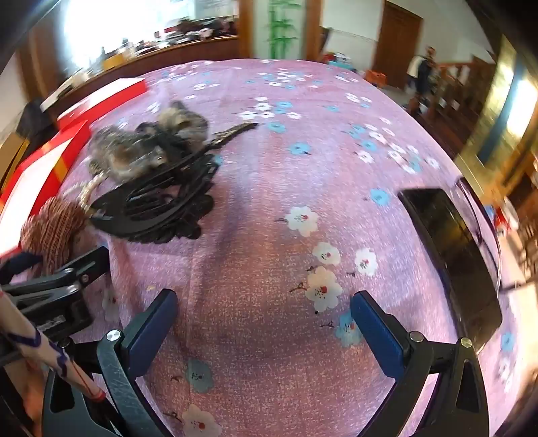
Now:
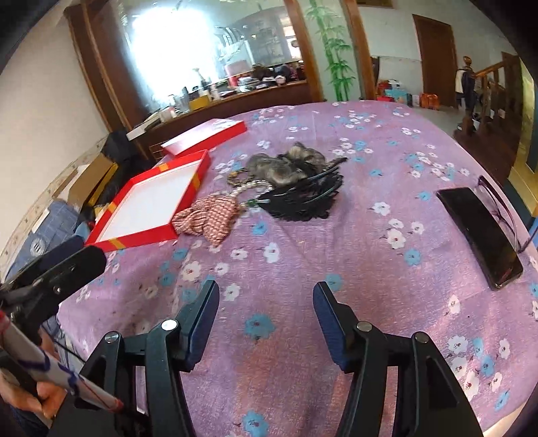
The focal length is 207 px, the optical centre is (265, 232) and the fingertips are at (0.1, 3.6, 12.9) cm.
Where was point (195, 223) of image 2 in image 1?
[37, 240]
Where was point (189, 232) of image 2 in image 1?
[32, 253]
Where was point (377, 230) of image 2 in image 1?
[288, 271]
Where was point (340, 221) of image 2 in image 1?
[219, 247]
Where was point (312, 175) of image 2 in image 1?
[175, 160]
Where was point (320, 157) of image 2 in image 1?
[201, 124]
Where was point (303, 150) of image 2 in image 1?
[176, 113]
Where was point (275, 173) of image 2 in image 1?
[116, 159]
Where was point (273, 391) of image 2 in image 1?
out of view
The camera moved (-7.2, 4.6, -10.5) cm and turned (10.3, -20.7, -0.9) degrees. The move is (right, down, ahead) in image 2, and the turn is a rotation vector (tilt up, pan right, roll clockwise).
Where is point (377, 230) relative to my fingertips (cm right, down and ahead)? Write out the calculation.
In image 1: (288, 271)
Lens distortion: large, but it mostly cancels out here
Corrected for the turn = (288, 271) rotated by (-10.3, 20.7, 0.9) degrees = (374, 320)
Parallax in y = 320 - 230 = 90 px
Pixels from centre = 320 - 232 = 88 px
Depth = (focal length * move down - pixels from centre * move ahead) / parallax = (207 * 4.6 - 88 * (-10.5)) / 90 = (952.2 - (-924)) / 90 = 1876.2 / 90 = 20.8 cm
Right of the camera ~ 12.5 cm
Down from the camera ~ -0.2 cm
Offset = (right, down, depth) - fingertips = (12.5, -0.2, 20.8) - (0.1, 3.6, 12.9) = (12.4, -3.8, 7.9) cm
Between the fingers? no
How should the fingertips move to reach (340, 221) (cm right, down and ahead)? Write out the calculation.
In image 1: (219, 247)
Lens distortion: small
Corrected for the turn = (219, 247) rotated by (-10.3, 20.7, 0.9) degrees = (294, 285)
Parallax in y = 285 - 221 = 64 px
Pixels from centre = 285 - 232 = 53 px
Depth = (focal length * move down - pixels from centre * move ahead) / parallax = (207 * 4.6 - 53 * (-10.5)) / 64 = (952.2 - (-556.5)) / 64 = 1508.7 / 64 = 23.6 cm
Right of the camera ~ 9.0 cm
Down from the camera ~ -1.3 cm
Offset = (right, down, depth) - fingertips = (9.0, -1.3, 23.6) - (0.1, 3.6, 12.9) = (8.9, -4.9, 10.7) cm
Between the fingers? no
